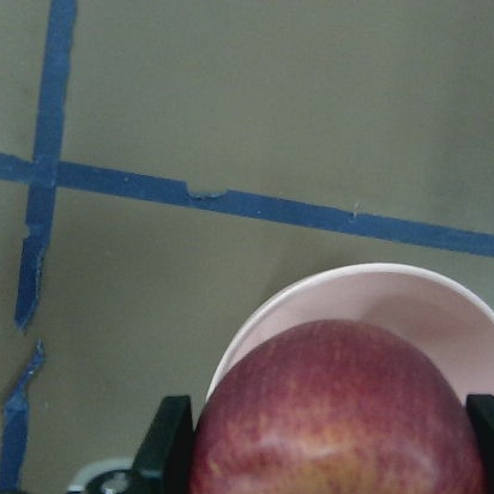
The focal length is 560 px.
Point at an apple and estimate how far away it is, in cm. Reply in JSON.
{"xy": [337, 464], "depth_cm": 11.4}
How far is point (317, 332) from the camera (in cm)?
14.4
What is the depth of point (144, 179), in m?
0.222
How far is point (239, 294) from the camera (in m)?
0.237
